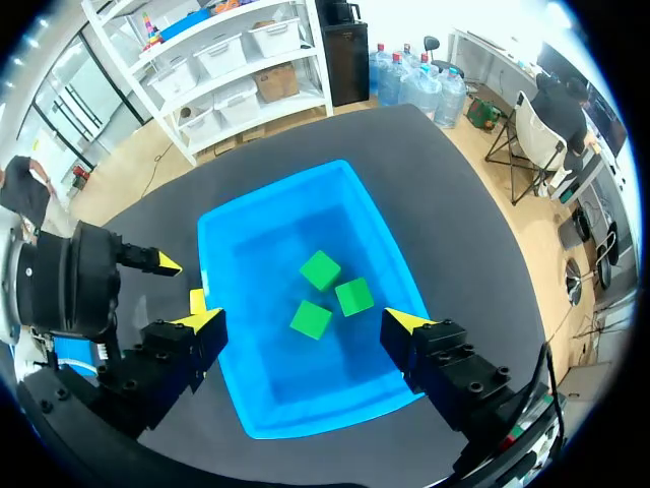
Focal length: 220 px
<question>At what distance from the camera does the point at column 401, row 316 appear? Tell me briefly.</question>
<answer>The camera sees the point at column 401, row 316 at a depth of 0.093 m.</answer>
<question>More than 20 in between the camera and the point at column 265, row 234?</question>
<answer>No.</answer>
